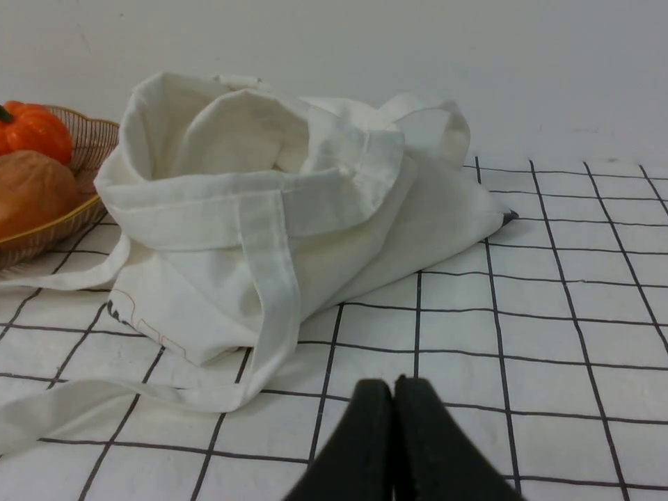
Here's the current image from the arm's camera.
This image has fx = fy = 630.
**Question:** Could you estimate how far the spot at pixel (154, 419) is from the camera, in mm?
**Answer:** It's 327mm away.

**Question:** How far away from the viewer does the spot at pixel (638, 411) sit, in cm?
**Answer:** The camera is 32.4cm from the spot at pixel (638, 411).

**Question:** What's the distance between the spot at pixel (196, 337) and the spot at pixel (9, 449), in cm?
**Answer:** I get 10.1cm.

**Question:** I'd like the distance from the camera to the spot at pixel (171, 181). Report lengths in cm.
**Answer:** The camera is 33.7cm from the spot at pixel (171, 181).

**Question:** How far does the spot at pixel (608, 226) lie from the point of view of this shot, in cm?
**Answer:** Depth: 47.3cm.

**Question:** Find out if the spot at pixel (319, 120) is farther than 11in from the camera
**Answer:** Yes.

